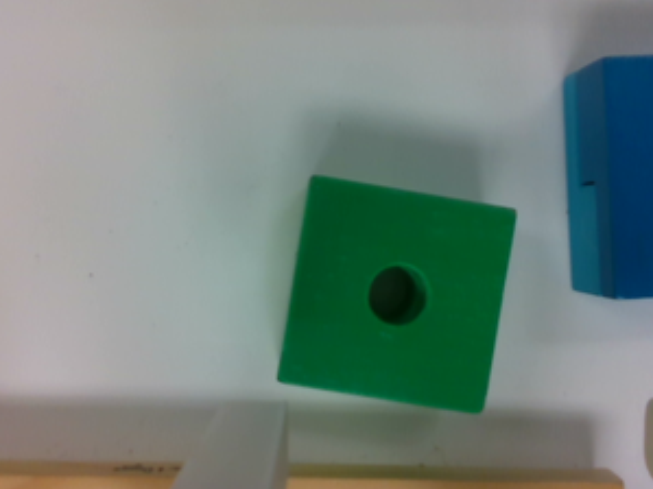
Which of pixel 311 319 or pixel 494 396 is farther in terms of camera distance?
pixel 494 396

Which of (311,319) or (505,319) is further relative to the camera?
(505,319)

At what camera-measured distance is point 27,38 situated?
7.98 inches

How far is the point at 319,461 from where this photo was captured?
0.686ft

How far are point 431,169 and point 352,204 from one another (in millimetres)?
42

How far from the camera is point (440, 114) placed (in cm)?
21.1

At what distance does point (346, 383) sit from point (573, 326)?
0.081 metres

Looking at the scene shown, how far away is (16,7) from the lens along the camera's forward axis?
7.97 inches

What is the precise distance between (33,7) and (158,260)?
3.34 inches

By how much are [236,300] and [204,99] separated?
0.063 m

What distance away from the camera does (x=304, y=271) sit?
179 mm

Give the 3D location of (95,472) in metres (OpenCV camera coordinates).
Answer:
(-0.067, 0.066, 0.194)

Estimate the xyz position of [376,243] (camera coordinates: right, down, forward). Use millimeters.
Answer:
(14, 0, 180)

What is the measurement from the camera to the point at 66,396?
8.05 inches

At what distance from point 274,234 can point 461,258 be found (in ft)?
0.195

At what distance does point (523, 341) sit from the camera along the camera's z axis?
21.3cm

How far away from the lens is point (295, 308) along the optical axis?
0.180m

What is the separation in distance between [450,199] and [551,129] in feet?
0.178

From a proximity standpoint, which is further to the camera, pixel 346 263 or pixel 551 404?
pixel 551 404

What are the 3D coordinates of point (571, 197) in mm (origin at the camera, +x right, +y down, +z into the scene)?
(76, -15, 211)

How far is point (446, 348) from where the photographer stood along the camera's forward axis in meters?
0.182
